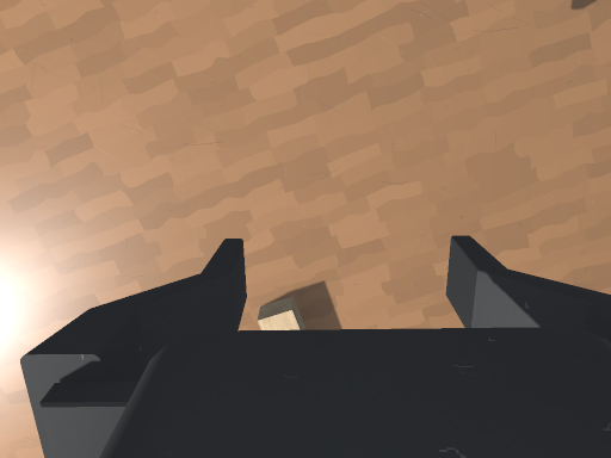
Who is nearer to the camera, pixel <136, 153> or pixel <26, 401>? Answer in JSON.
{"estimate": "pixel <136, 153>"}
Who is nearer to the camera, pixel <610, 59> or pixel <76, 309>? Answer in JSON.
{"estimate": "pixel <610, 59>"}
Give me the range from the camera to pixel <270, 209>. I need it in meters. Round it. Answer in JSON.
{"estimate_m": 0.27}
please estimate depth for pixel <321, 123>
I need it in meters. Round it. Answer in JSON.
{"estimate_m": 0.26}
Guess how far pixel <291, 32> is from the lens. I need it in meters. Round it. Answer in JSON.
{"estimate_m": 0.25}
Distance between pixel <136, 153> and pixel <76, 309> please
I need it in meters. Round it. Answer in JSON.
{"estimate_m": 0.11}
